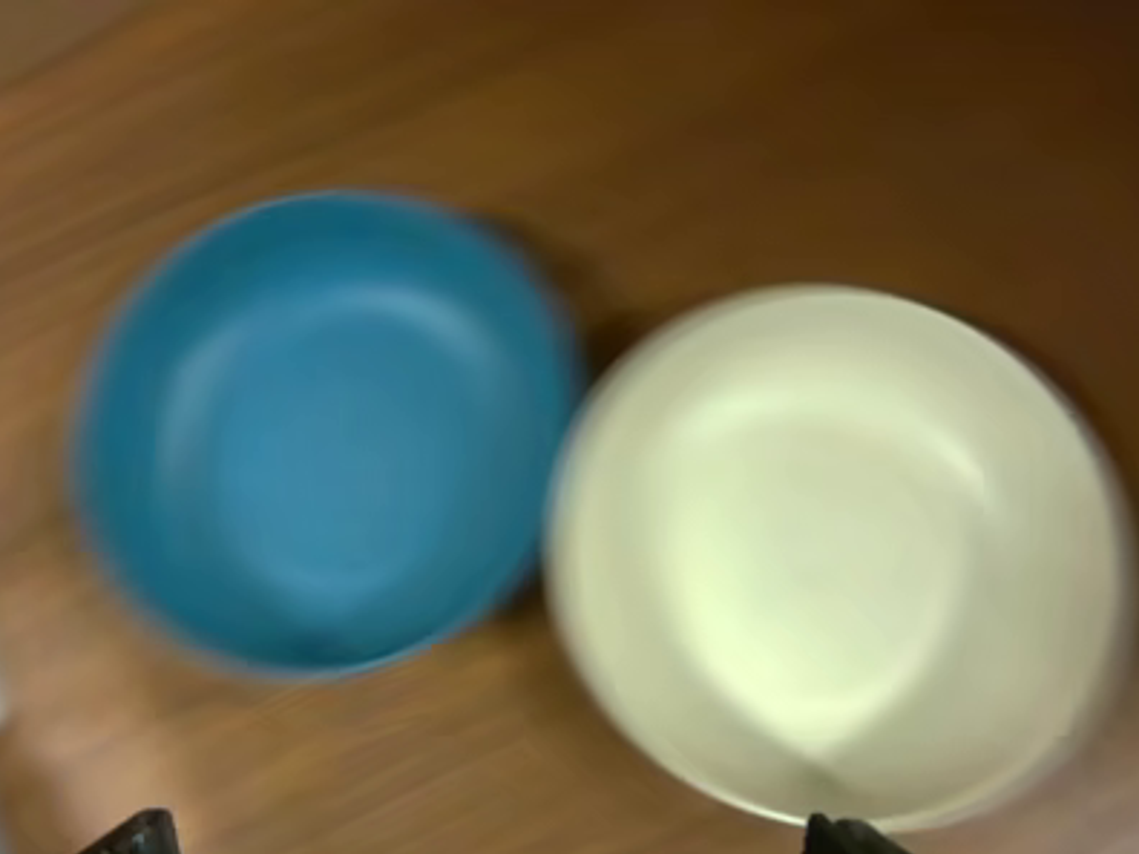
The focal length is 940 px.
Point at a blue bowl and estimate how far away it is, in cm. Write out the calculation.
Pixel: (329, 406)
Endpoints: (259, 667), (383, 197)
Span in pixels = √((383 − 259)² + (667 − 197)²) = 486 px
Real span ≈ 20.5 cm
Distance from the camera = focal length × real span / span in pixels = 940 × 20.5 / 486 = 39.7 cm
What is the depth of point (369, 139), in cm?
45.4
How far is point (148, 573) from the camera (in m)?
0.385
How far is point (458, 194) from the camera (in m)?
0.444
